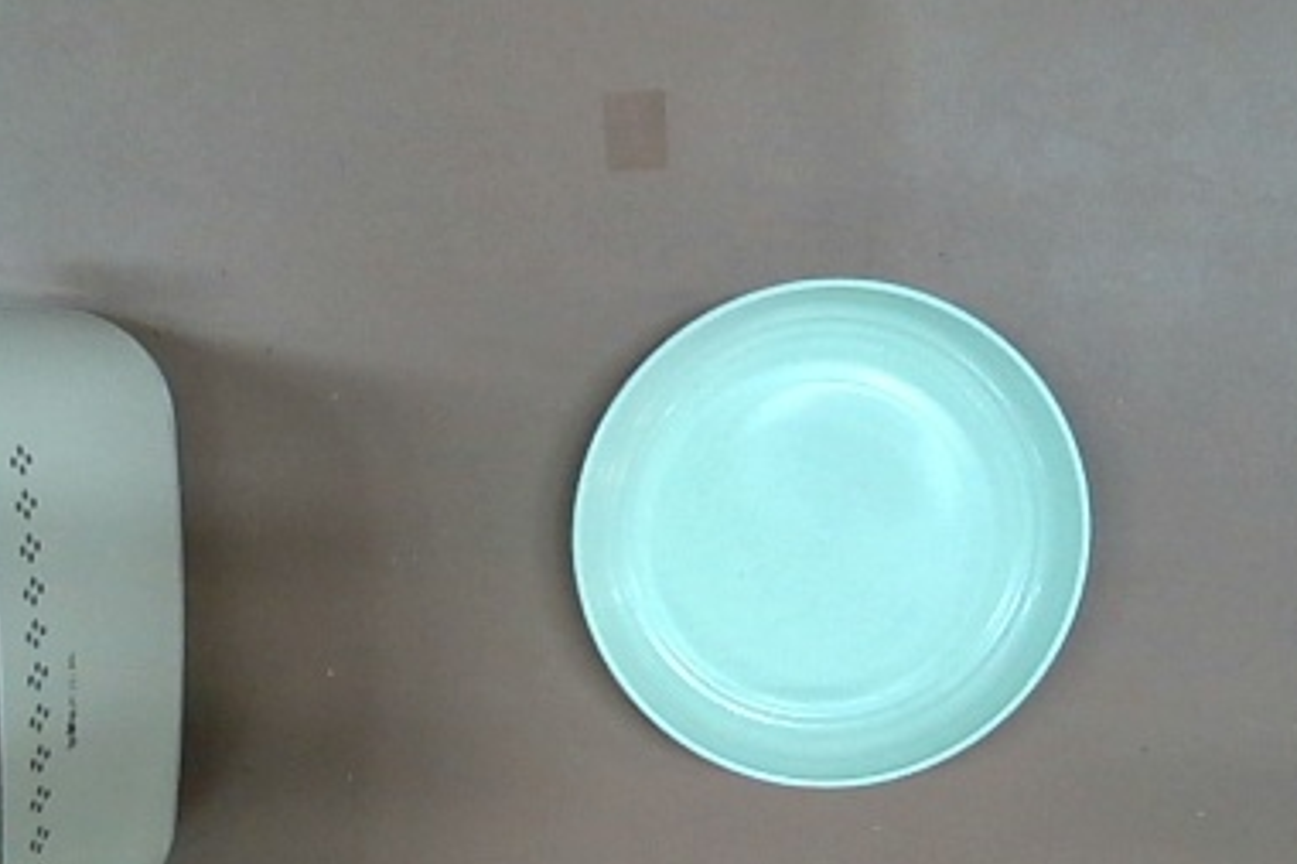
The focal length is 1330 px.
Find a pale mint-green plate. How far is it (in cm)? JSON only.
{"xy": [827, 531], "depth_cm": 52.7}
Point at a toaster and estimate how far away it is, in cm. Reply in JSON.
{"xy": [52, 643], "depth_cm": 41.1}
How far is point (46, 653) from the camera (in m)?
0.407
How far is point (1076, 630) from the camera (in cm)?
53.7
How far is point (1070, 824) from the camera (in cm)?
55.1
